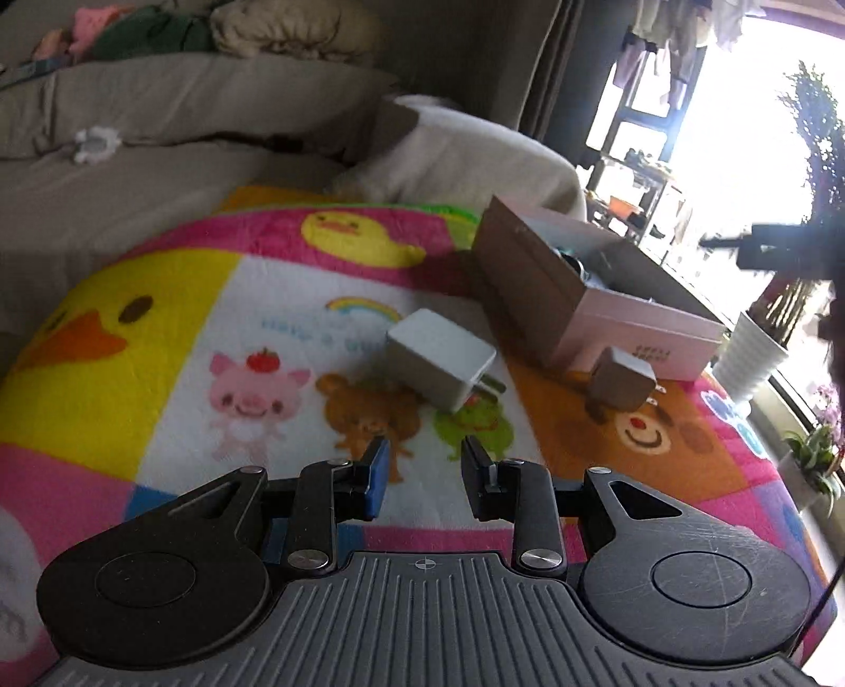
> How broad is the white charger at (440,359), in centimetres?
Close to 5.7 cm.
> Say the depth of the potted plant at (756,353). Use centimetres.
Roughly 120.3 cm from the viewpoint.
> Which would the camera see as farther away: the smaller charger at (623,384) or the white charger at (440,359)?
The smaller charger lies farther out.
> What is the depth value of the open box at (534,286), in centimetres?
Approximately 29.1 cm.
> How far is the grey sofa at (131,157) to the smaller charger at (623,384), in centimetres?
99.9 cm
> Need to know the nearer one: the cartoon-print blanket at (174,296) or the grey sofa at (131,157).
I'd say the cartoon-print blanket.
